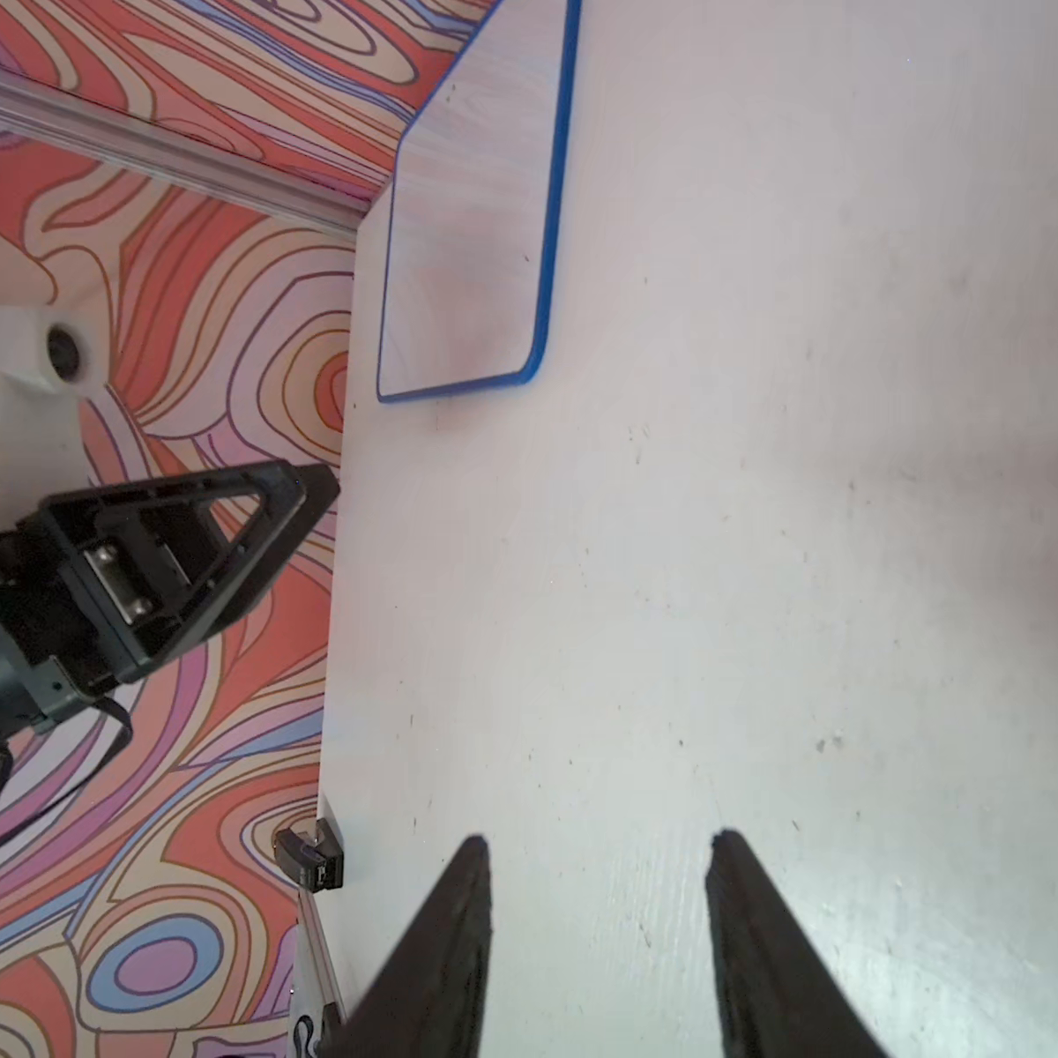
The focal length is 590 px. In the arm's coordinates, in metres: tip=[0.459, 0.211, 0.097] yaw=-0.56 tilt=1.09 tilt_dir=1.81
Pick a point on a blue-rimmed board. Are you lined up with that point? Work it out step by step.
Blue-rimmed board: at (478, 174)
Spot straight below the gripper: (883, 800)
Error right in the picture: about -0.226 m
Error up in the picture: about 0.307 m
Picture right, in the arm's axes = (cos(yaw), sin(yaw)) = (cos(-0.56), sin(-0.56)) = (0.847, -0.531)
Picture up, in the arm's axes = (-sin(yaw), cos(yaw)) = (0.531, 0.847)
Move = error right * picture right + error up * picture up = -0.226 * (0.847, -0.531) + 0.307 * (0.531, 0.847) = (-0.028, 0.380) m
Target = tip + move = (0.459, 0.211) + (-0.028, 0.380) = (0.431, 0.591) m
Distance to move = sqrt((-0.028)^2 + 0.380^2) = 0.381 m
Lined up (within 0.02 m)? 0.381 >= 0.02, so no
